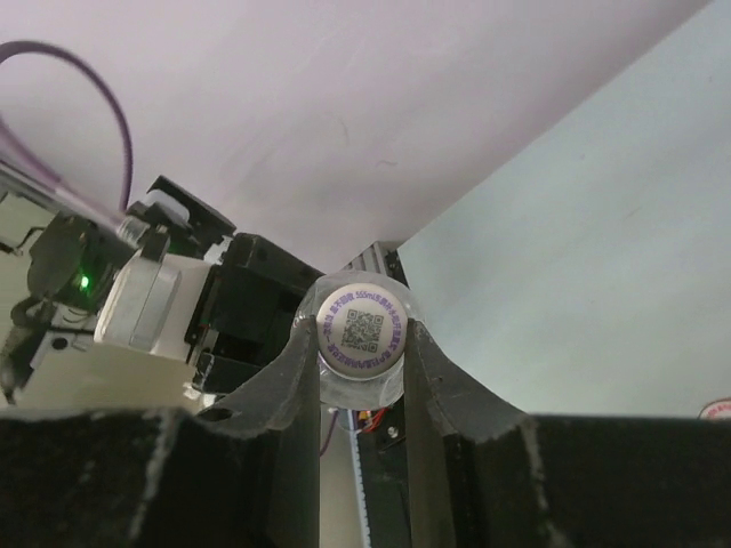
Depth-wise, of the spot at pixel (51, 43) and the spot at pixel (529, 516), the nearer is the spot at pixel (529, 516).
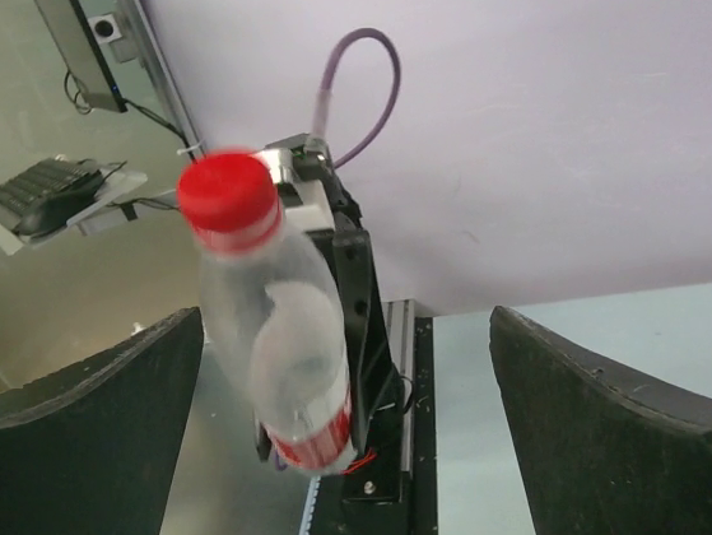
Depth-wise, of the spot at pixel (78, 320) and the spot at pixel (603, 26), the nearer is the spot at pixel (603, 26).
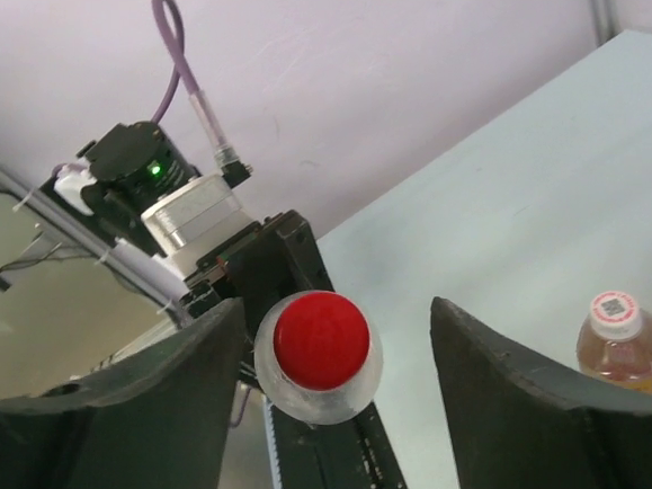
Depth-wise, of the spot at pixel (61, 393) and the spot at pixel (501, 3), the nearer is the spot at pixel (61, 393).
